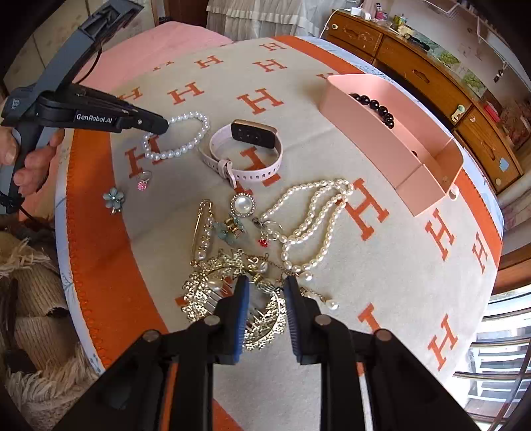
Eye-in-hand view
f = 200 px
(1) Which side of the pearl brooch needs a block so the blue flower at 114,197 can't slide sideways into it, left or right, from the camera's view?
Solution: Left.
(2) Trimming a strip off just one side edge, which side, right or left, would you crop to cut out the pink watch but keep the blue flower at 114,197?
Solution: Right.
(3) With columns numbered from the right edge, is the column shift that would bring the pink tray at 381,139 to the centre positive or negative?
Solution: Positive.
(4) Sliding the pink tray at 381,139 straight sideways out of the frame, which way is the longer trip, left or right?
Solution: Left.
